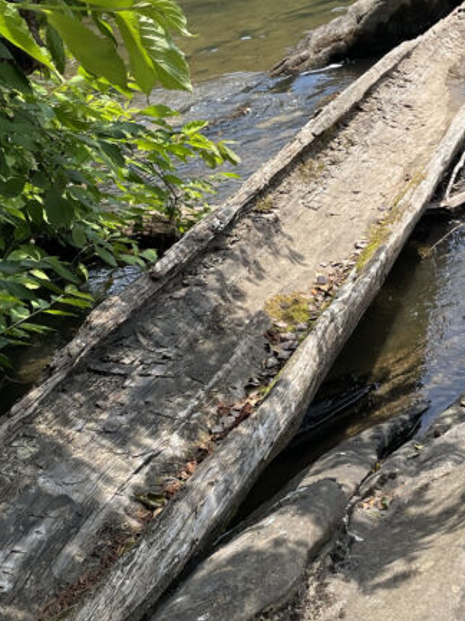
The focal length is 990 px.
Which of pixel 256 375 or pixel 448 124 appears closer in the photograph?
pixel 256 375

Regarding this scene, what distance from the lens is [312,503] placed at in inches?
130

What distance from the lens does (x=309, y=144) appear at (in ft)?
18.7

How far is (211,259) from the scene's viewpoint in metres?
4.64

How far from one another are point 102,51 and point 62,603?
6.11ft

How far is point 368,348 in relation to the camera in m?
4.92

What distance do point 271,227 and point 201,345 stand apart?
44.7 inches

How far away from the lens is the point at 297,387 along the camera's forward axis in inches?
149

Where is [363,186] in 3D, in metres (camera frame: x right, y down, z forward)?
(0.73, -0.69, 5.52)

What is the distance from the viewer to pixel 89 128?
434 centimetres

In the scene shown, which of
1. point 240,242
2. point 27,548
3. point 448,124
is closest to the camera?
point 27,548

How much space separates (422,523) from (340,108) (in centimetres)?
347

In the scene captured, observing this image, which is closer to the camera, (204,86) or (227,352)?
(227,352)

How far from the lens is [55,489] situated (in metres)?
3.24

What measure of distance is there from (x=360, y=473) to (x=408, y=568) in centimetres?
65

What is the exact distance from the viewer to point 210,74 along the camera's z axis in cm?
910

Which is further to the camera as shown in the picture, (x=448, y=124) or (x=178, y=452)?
(x=448, y=124)

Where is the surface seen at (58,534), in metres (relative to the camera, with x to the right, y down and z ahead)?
(-0.54, 0.70, 3.07)

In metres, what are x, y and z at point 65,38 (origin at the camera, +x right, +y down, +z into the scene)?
(-0.25, -0.40, 1.49)

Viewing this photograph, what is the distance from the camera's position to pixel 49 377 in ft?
11.9

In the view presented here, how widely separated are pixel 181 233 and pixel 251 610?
2.81 metres

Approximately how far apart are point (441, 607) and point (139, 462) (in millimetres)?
1177

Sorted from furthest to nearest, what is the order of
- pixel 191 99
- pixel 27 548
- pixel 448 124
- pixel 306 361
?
pixel 191 99 > pixel 448 124 > pixel 306 361 > pixel 27 548
